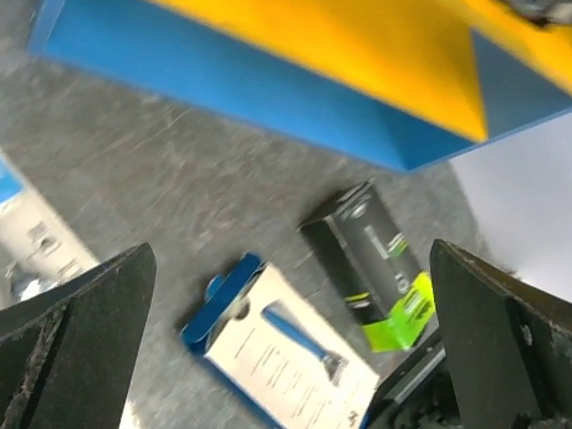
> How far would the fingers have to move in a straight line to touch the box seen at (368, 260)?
418 mm.
